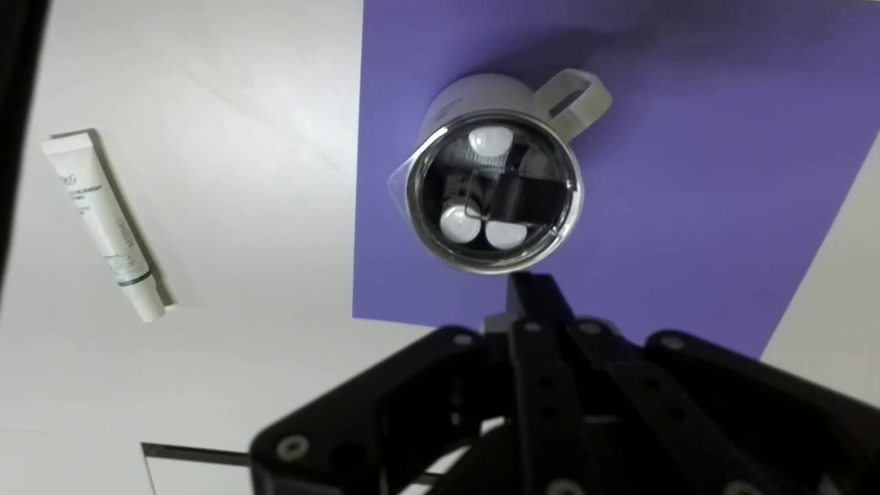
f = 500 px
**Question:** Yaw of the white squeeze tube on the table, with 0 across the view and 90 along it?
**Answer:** 74 deg.

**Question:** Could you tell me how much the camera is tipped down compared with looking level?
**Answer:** 62 deg.

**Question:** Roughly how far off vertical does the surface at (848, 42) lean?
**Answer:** 89 deg.

